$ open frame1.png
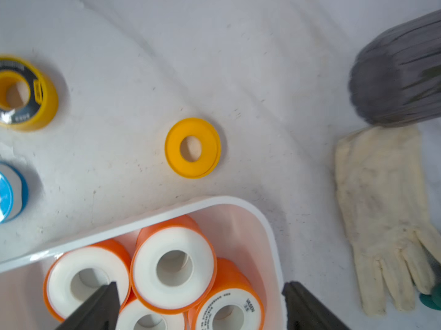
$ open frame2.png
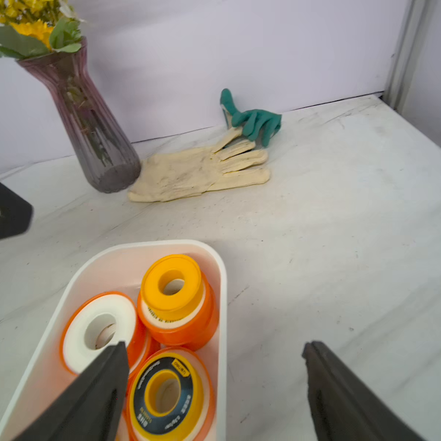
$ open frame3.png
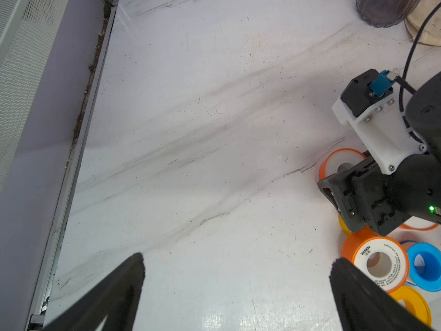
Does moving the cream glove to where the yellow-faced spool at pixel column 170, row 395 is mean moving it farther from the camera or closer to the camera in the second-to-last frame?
closer

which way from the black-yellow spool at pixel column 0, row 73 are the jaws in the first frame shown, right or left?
right

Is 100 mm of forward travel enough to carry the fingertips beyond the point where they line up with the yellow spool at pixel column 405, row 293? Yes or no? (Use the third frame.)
yes

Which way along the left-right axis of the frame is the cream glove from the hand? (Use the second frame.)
left

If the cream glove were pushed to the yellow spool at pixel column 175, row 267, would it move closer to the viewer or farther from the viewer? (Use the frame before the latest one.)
closer

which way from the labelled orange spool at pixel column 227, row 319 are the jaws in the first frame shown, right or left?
left

